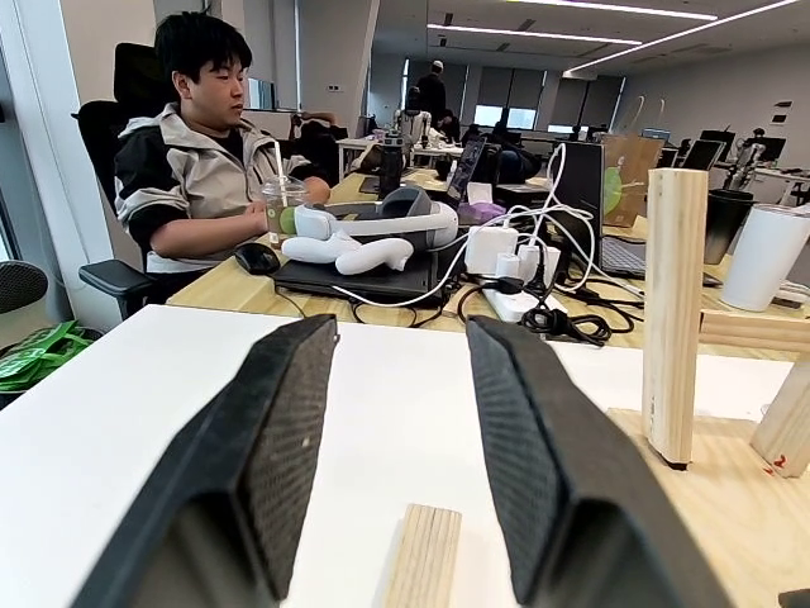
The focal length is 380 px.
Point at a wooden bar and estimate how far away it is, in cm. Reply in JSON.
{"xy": [679, 193], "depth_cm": 22.9}
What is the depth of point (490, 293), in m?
0.60
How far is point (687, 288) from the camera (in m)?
0.24
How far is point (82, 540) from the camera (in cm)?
22.9
